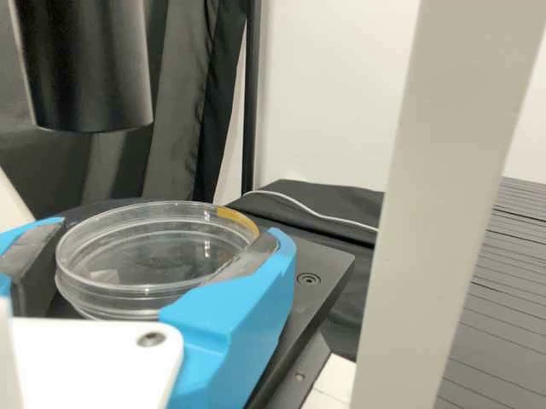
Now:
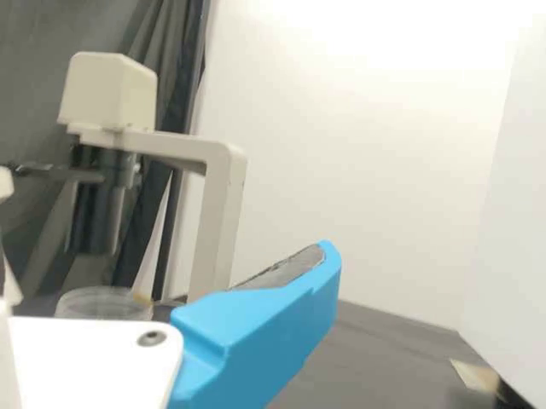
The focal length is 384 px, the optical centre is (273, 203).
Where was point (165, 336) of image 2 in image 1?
on the gripper
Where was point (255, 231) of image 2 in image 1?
[362, 88]
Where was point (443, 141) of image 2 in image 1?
out of view
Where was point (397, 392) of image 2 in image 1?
out of view
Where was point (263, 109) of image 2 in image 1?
out of view
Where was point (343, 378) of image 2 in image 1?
out of view
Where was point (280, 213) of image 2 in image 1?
[399, 58]
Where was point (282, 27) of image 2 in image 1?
out of view
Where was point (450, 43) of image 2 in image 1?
out of view
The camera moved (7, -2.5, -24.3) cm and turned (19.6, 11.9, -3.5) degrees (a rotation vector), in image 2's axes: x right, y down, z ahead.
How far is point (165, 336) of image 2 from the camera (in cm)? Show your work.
Same point in image 1: it moves with the camera, so can't triangulate
Estimated depth ≈ 6.9 cm
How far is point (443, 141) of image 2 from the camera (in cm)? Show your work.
Same point in image 1: out of view, so can't triangulate
Estimated depth ≈ 97.5 cm
